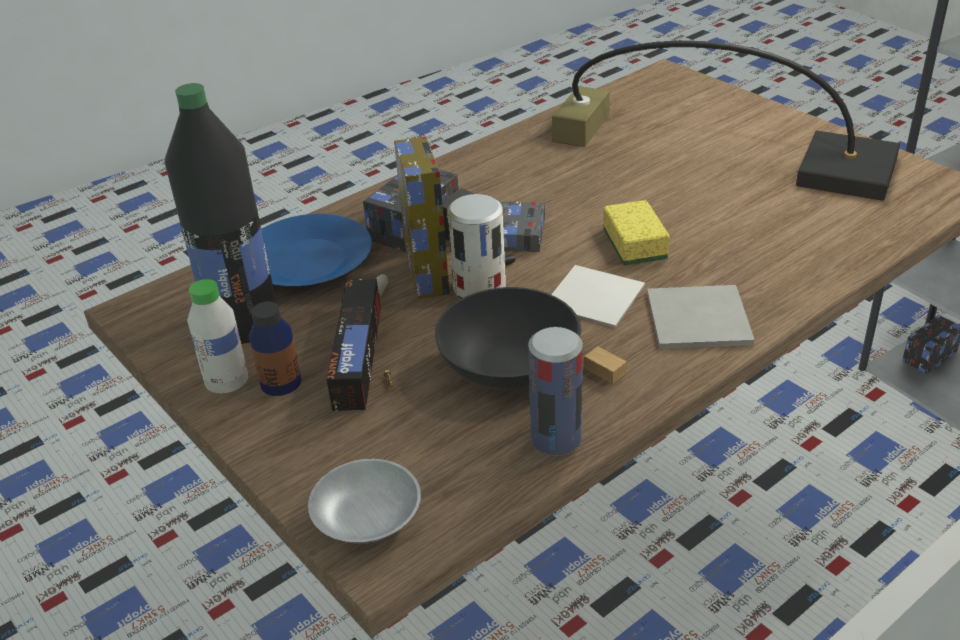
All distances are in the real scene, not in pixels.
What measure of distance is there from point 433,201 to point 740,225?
0.444 m

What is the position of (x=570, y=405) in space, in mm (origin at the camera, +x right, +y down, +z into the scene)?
(90, 85, 1058)

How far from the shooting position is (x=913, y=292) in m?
2.272

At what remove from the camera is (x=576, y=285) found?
1.332 m

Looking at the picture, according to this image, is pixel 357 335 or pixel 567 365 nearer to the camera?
pixel 567 365

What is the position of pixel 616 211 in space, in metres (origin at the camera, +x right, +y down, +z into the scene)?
(0.181, -0.144, 1.406)

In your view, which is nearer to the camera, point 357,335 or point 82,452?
point 357,335

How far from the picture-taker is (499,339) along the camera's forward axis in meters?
1.252

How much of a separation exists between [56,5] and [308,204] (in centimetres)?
91.2

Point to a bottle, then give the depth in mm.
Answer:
(218, 207), 1164 mm

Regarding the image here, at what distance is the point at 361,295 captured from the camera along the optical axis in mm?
1264

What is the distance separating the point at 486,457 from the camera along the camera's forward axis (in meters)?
1.104

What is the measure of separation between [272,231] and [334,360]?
0.344 m

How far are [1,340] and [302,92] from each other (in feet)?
4.563

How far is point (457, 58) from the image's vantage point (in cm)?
395.7

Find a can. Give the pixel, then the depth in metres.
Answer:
[555,390], 1.041 metres

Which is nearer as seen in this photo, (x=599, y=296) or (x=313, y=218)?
(x=599, y=296)

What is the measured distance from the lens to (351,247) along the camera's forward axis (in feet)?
4.654

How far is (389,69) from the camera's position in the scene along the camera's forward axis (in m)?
3.813
